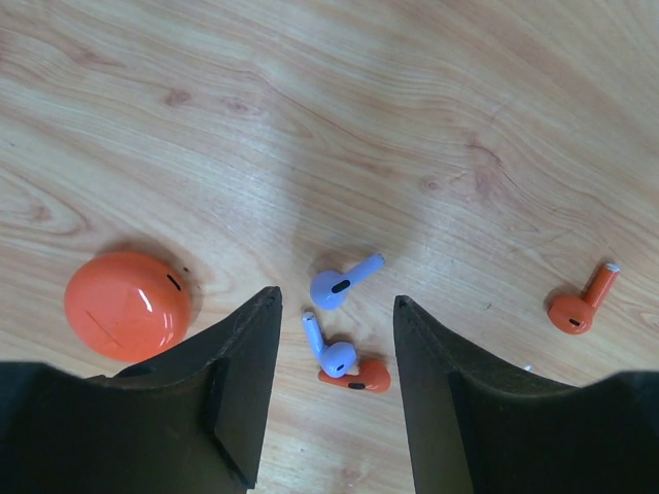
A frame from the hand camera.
1. Can you see whether the spot at (159,100) or the spot at (354,409) is farther from the camera?
the spot at (354,409)
2. Please report the distance between the lens and the spot at (122,301).
6.0 in
3. depth of the spot at (607,30)
5.0 in
4. Depth check: is the spot at (632,101) in front of the spot at (484,311) from the camera's point of view?
yes
5. Distance of the spot at (245,435) from the lens?
3.9 in
